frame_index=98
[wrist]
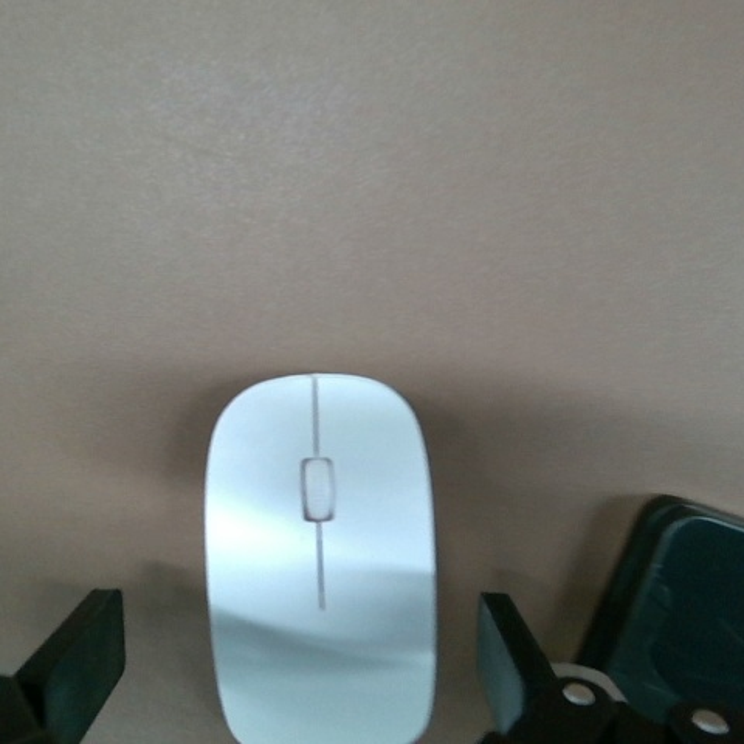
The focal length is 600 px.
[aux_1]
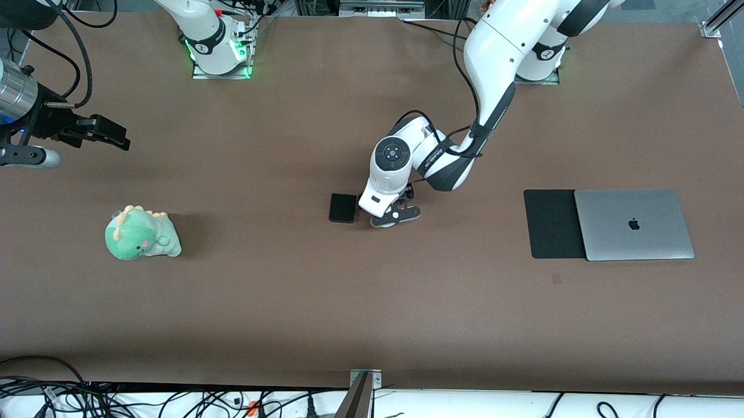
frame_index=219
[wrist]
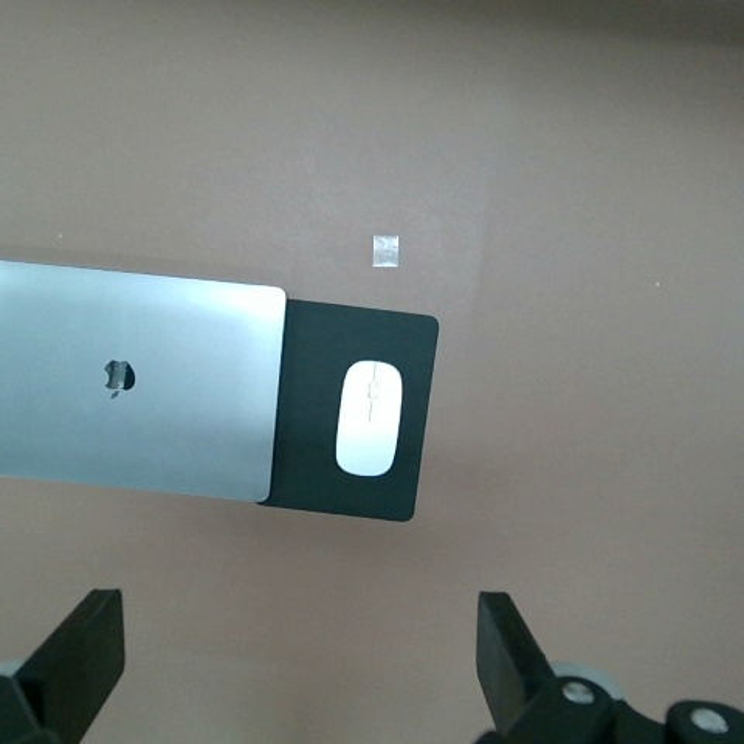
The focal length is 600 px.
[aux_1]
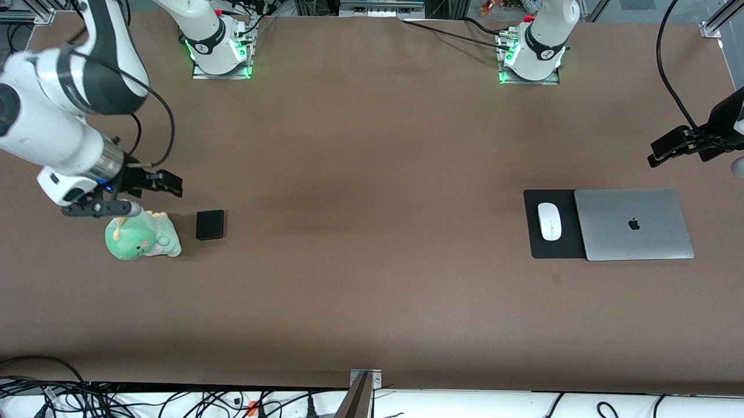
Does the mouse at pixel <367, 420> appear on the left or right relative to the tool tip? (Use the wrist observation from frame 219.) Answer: right
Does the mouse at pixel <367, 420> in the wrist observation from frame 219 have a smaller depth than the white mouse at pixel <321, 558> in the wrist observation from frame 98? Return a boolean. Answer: false
